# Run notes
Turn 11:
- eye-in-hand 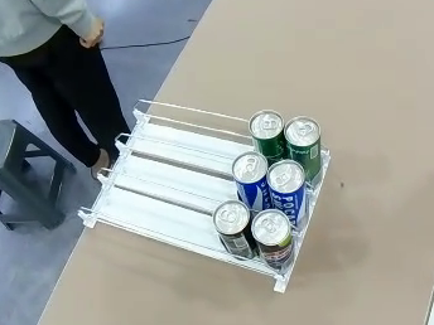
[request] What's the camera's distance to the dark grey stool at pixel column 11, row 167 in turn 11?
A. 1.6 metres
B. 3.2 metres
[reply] A. 1.6 metres
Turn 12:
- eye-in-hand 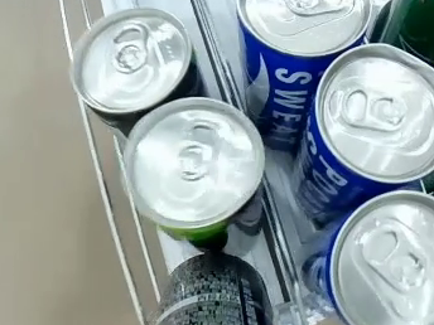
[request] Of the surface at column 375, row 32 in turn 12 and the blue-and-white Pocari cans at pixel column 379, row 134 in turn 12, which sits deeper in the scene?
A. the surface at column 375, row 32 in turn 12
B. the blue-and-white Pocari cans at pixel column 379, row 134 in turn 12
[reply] A. the surface at column 375, row 32 in turn 12
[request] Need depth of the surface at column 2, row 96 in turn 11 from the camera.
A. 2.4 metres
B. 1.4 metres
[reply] A. 2.4 metres
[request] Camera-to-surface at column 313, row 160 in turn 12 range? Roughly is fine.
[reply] 0.2 metres
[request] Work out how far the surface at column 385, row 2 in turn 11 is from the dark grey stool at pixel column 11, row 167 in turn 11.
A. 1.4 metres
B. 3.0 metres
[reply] A. 1.4 metres
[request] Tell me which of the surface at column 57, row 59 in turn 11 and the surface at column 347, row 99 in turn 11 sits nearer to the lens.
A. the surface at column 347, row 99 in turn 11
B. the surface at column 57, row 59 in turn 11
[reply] A. the surface at column 347, row 99 in turn 11
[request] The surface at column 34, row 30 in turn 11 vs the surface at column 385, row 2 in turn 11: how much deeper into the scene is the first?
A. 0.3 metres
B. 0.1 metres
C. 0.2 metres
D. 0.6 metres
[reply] C. 0.2 metres
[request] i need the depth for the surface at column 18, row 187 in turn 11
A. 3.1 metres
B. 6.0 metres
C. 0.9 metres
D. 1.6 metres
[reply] D. 1.6 metres
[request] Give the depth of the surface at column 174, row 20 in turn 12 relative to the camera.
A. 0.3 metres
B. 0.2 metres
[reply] B. 0.2 metres
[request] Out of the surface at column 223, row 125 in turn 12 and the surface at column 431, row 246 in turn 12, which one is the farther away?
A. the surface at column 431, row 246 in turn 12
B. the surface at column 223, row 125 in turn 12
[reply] B. the surface at column 223, row 125 in turn 12
